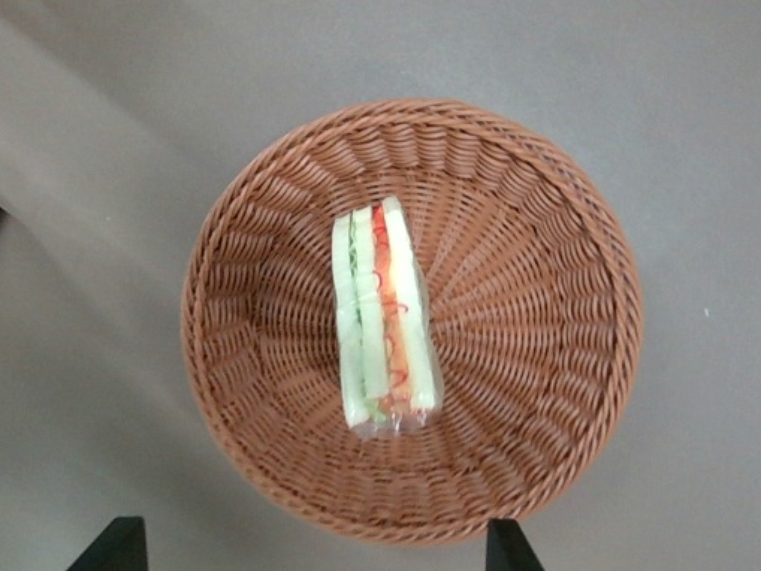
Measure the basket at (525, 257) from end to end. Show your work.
Physical span ≈ 29.1 cm
Endpoints: (183, 321), (640, 321)
Span in pixels = 640 - 183 = 457 px
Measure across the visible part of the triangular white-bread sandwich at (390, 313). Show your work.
Physical span ≈ 5.3 cm
Endpoints: (336, 323), (426, 308)
Span in pixels = √((426 - 336)² + (323 - 308)²) = 91 px
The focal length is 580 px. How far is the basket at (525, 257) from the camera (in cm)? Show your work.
Distance from the camera = focal length · physical span / span in pixels = 580 · 29.1 / 457 = 36.9 cm
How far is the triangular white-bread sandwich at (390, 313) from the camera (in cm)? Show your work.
Distance from the camera = focal length · physical span / span in pixels = 580 · 5.3 / 91 = 33.8 cm
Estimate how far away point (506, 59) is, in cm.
37.4
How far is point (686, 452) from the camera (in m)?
0.429
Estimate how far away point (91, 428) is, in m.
0.468
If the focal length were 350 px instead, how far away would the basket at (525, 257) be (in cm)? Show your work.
Distance from the camera = focal length · physical span / span in pixels = 350 · 29.1 / 457 = 22.3 cm
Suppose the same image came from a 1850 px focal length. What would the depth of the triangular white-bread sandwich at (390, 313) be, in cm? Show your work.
Distance from the camera = focal length · physical span / span in pixels = 1850 · 5.3 / 91 = 107.7 cm
